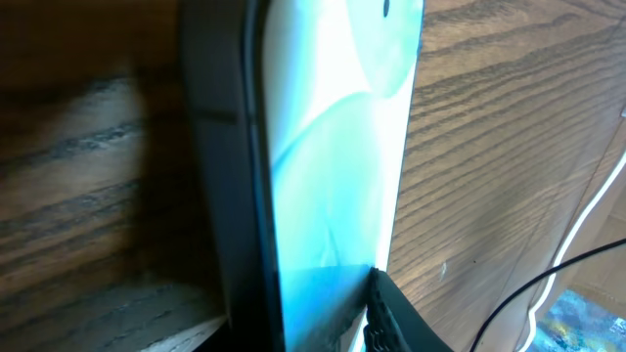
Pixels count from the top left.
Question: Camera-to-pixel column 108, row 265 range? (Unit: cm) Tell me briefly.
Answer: 6.4cm.

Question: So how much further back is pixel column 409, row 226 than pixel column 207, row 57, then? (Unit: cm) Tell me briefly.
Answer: Looks like 8.0cm.

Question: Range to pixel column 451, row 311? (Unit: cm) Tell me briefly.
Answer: Pixel column 451, row 311 sits about 22.9cm away.

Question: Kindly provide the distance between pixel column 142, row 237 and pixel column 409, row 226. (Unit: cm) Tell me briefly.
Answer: approx 10.5cm

